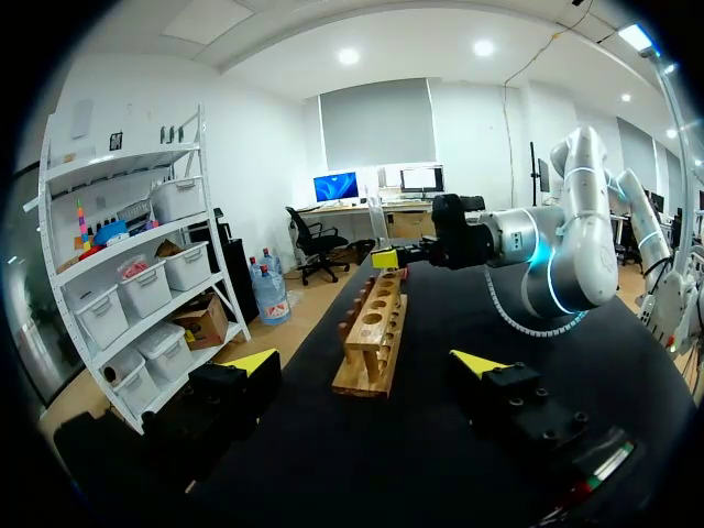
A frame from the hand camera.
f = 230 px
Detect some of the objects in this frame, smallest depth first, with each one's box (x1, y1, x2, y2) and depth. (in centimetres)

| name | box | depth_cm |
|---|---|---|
| wooden test tube rack | [332, 270, 407, 397] | 22.9 |
| white plastic storage bin | [150, 176, 206, 223] | 93.5 |
| white plastic storage bin | [163, 241, 211, 292] | 105.6 |
| cardboard box | [172, 293, 228, 351] | 117.3 |
| computer monitor | [538, 160, 550, 193] | 159.3 |
| large plastic water bottle | [253, 264, 290, 326] | 169.2 |
| large plastic water bottle | [263, 248, 283, 275] | 224.9 |
| black office chair | [286, 207, 350, 285] | 233.1 |
| gray window blind | [320, 79, 436, 170] | 251.2 |
| computer monitor | [400, 166, 444, 193] | 259.5 |
| computer monitor | [314, 172, 359, 202] | 286.3 |

